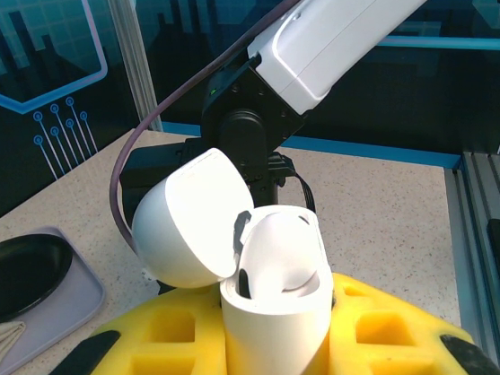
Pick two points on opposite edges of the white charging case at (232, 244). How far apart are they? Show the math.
True size ≈ 4.4 cm
Endpoints: (177, 170), (324, 367)
Apparent size = √((324 - 177)² + (367 - 170)²) = 246 px
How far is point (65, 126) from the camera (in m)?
0.684
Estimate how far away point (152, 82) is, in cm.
85.3
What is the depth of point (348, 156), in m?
0.694
